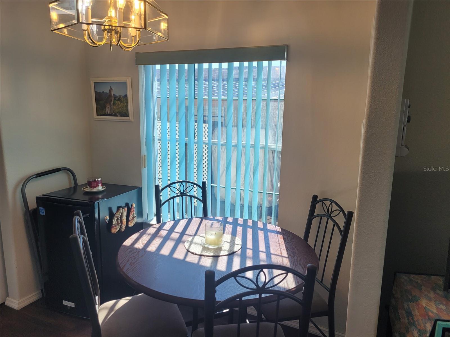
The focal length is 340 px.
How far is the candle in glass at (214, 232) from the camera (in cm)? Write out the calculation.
Edge pixels: (213, 221), (213, 247)
Physical span ≈ 14.7 cm
Span in pixels = 247 - 221 = 26 px
Distance from the camera = focal length · physical span / span in pixels = 340 · 14.7 / 26 = 192.2 cm
